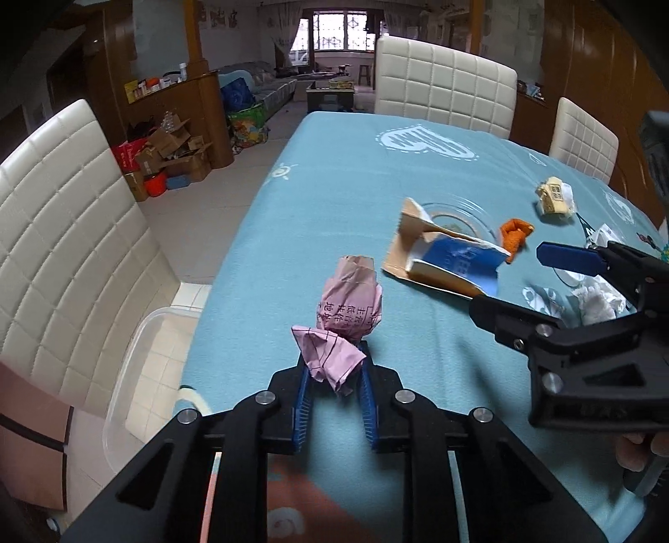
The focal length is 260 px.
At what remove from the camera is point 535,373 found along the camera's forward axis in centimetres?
6.2

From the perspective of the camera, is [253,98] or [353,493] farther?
[253,98]

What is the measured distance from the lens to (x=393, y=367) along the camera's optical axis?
135mm

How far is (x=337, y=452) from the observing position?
0.107 m

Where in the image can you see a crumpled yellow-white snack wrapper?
(554, 201)

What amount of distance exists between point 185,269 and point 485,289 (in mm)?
1393

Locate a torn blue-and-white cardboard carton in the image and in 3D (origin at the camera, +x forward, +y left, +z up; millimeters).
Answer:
(450, 261), at (155, -75, 14)

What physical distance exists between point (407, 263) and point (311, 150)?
0.229 metres

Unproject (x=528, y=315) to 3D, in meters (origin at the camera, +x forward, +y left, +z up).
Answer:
(0.085, -0.082, -0.013)

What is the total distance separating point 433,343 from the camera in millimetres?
143

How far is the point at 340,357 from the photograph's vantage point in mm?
91

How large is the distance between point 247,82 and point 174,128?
40.36 inches

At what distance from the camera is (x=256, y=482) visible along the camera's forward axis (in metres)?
0.043

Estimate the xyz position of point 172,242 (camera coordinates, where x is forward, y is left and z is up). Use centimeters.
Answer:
(134.1, 99.6, 25.3)

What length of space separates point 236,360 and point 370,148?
12.18 inches

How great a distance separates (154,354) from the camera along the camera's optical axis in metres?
0.327

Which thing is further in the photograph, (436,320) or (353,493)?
(436,320)

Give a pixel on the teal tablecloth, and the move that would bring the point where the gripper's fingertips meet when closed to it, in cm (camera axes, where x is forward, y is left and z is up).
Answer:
(301, 234), offset (7.2, 2.6, 7.4)

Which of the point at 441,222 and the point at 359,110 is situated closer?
the point at 441,222

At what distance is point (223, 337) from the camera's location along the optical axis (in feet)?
0.480
